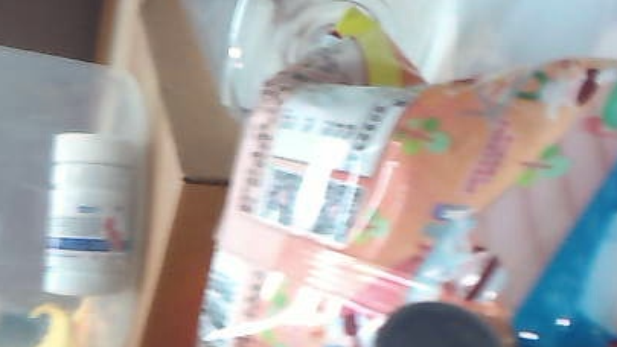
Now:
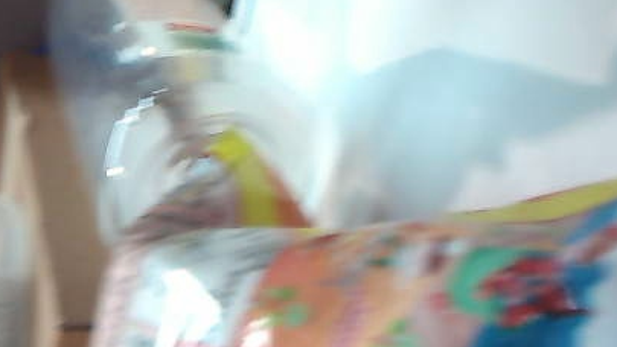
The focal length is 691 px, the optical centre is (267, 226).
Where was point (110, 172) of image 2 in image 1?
[233, 37]
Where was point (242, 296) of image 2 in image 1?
[385, 129]
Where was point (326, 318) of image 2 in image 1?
[471, 144]
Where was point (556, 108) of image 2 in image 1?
out of view
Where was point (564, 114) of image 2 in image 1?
out of view
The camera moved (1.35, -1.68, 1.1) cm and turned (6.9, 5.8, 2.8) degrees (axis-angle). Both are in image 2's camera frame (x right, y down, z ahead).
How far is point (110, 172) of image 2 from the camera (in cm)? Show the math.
Match in image 1: (233, 37)
Lens distortion: small
Without the rotation = (233, 37) rotated by (-6.9, -5.8, -2.8) degrees = (157, 126)
Disparity in x = 157 - 110 = 47 px
Pixels from centre = 157 - 267 = -110 px
Depth = (focal length · move right - pixels from centre · move ahead) / disparity = (691 · 1.35 - (-110) · 1.1) / 47 = (932.85 - (-121)) / 47 = 1053.85 / 47 = 22.4 cm
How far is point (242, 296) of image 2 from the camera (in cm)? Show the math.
Match in image 1: (385, 129)
Lens distortion: small
Without the rotation = (385, 129) rotated by (-6.9, -5.8, -2.8) degrees = (310, 210)
Disparity in y = 210 - 296 = -86 px
Pixels from centre = 210 - 226 = -16 px
Depth = (focal length · move down - pixels from centre · move ahead) / disparity = (691 · (-1.68) - (-16) · 1.1) / (-86) = (-1160.88 - (-17.6)) / (-86) = -1143.28 / (-86) = 13.3 cm
